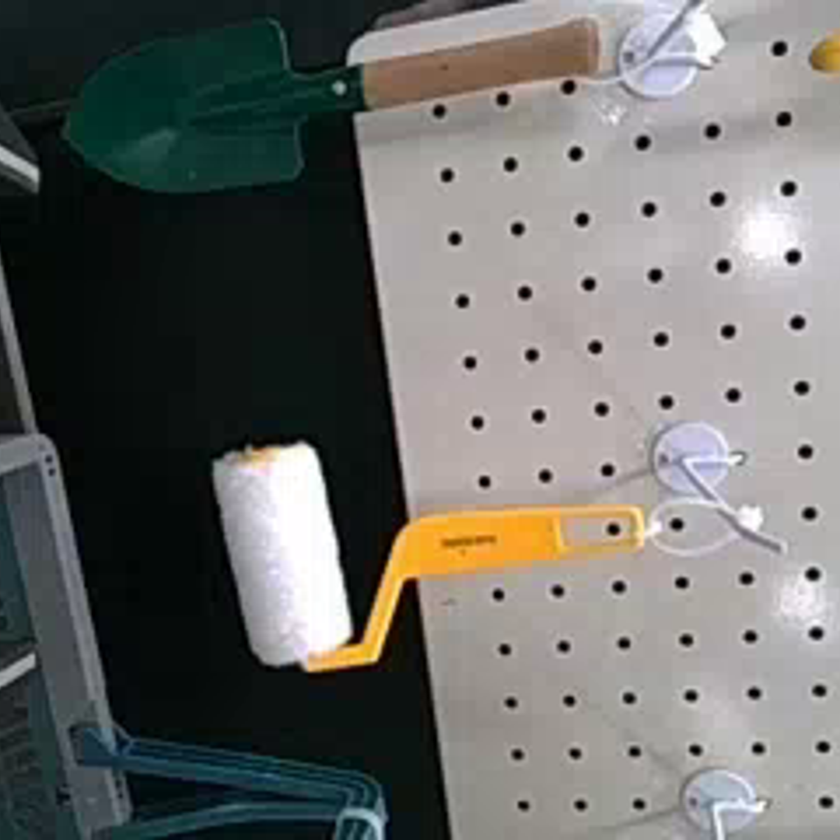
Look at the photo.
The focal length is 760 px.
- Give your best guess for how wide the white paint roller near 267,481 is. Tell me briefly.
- The white paint roller near 267,481 measures 4.0 cm across.
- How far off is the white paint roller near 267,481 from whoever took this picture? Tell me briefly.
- The estimated depth of the white paint roller near 267,481 from the camera is 28.2 cm.
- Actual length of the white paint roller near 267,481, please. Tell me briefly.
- The estimated length of the white paint roller near 267,481 is 8.0 cm.
